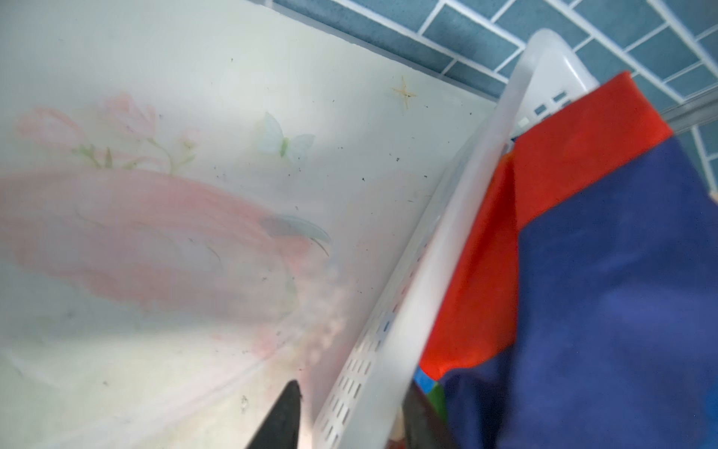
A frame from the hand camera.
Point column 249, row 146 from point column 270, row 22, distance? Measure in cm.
approximately 11.1 cm
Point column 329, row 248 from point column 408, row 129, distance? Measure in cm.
approximately 14.8 cm
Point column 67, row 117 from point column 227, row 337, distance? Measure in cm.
approximately 14.9 cm
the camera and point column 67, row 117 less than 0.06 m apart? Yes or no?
no
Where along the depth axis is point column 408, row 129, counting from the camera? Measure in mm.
approximately 257 mm
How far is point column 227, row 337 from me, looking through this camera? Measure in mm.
approximately 156 mm
